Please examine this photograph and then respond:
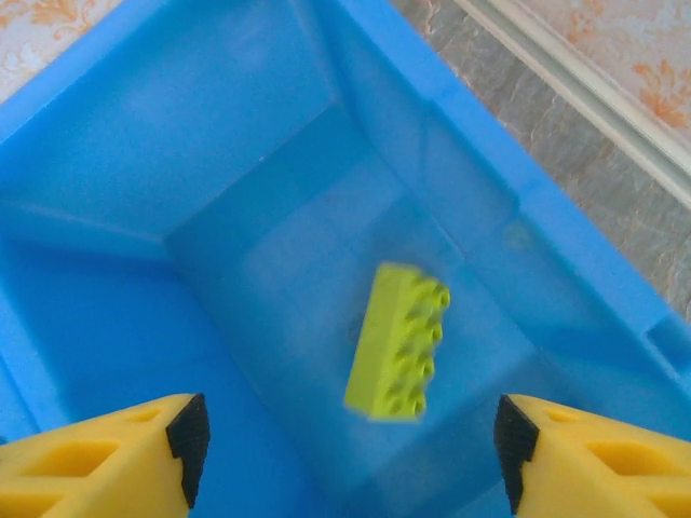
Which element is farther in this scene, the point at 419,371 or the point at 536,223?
the point at 419,371

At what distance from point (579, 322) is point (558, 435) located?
0.221 feet

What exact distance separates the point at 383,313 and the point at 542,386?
0.09 metres

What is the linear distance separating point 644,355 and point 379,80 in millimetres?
112

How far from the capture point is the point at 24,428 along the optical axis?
0.391 ft

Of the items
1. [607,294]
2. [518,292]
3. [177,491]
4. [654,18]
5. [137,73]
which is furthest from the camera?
[654,18]

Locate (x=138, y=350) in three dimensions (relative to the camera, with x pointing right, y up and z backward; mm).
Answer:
(-81, -36, -160)

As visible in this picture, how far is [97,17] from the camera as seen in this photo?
26.9 cm

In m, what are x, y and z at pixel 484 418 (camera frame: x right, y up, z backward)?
(0.064, -0.078, -0.201)

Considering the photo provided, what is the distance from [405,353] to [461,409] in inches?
1.94

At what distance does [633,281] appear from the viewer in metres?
0.10

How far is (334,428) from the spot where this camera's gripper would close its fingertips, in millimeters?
131

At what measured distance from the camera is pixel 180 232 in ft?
0.78

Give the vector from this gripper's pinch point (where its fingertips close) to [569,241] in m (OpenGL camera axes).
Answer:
(0.053, 0.039, -0.010)

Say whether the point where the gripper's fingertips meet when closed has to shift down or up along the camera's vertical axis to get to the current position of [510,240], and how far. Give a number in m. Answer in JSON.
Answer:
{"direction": "up", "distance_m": 0.040}

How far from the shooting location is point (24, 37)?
9.95 inches

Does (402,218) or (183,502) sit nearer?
(183,502)

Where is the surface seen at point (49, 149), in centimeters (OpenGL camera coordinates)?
(-10.5, 3.7, -14.5)

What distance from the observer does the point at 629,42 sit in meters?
0.23

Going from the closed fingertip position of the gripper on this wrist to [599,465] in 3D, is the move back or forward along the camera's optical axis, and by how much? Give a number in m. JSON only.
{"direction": "back", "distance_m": 0.031}

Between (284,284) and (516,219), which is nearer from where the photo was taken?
(516,219)

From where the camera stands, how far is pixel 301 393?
21.8 centimetres

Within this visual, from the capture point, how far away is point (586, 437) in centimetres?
7.0

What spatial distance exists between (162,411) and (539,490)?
0.232ft

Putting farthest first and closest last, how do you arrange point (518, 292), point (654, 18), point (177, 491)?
point (654, 18) > point (518, 292) > point (177, 491)

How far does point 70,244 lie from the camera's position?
0.543 feet

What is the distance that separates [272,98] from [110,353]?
0.418ft
